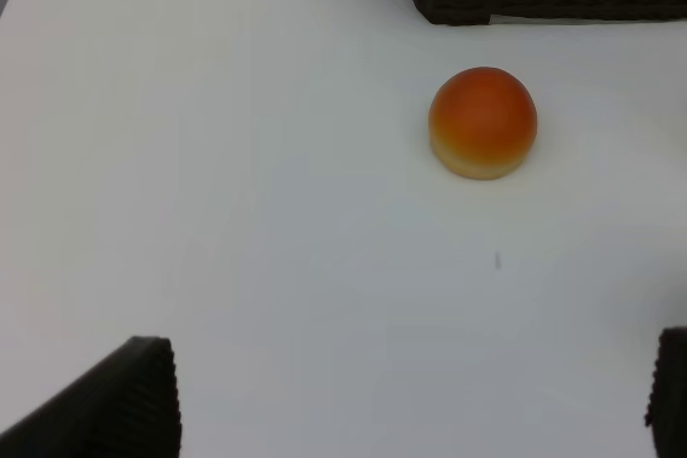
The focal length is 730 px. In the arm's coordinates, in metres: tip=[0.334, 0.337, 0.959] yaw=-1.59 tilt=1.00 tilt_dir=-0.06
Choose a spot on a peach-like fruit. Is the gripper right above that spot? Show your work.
Peach-like fruit: pixel (483, 120)
Where the gripper would land: below the image
Error right in the image ≈ 0.065 m
Error up in the image ≈ 0.220 m
Image right, in the arm's axes = (cos(yaw), sin(yaw)) = (cos(-1.59), sin(-1.59)) = (-0.019, -1.000)
Image up, in the arm's axes = (-sin(yaw), cos(yaw)) = (1.000, -0.019)
Move = error right × image right + error up × image up = 0.065 × (-0.019, -1.000) + 0.220 × (1.000, -0.019) = (0.219, -0.069) m
Target = tip + move = (0.334, 0.337) + (0.219, -0.069) = (0.553, 0.268) m
Length of the move = √(0.219² + (-0.069)²) = 0.230 m
Lined up (within 0.02 m)? 0.230 ≥ 0.02, so no
